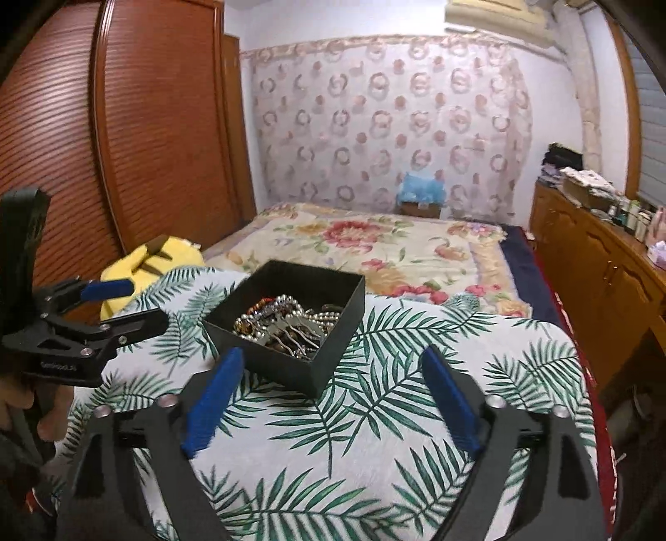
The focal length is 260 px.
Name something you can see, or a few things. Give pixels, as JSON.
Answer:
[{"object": "black open box", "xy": [345, 300]}]

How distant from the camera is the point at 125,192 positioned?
66.9 centimetres

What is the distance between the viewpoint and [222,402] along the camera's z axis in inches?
3.45

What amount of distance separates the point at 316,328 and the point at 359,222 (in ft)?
3.636

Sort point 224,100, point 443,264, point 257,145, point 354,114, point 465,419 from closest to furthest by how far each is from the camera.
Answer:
1. point 465,419
2. point 443,264
3. point 224,100
4. point 354,114
5. point 257,145

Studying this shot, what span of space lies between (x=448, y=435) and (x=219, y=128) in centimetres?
146.0

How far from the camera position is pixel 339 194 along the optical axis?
82.95 inches

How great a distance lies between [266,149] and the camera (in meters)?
2.051

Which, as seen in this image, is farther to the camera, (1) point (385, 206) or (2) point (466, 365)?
(1) point (385, 206)

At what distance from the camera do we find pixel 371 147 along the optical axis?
1.820m

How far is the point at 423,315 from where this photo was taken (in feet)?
0.955

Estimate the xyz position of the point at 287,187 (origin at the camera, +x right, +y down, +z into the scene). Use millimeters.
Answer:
(-399, -849, 2207)

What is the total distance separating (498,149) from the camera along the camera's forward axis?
145.7 cm

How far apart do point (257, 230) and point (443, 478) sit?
47.53 inches

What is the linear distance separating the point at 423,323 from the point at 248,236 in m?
1.004

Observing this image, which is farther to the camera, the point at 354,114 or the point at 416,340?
the point at 354,114

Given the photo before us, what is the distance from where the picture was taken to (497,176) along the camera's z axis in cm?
156.7

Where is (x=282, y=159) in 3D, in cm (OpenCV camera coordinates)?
(-44.2, -108.1, 207.2)
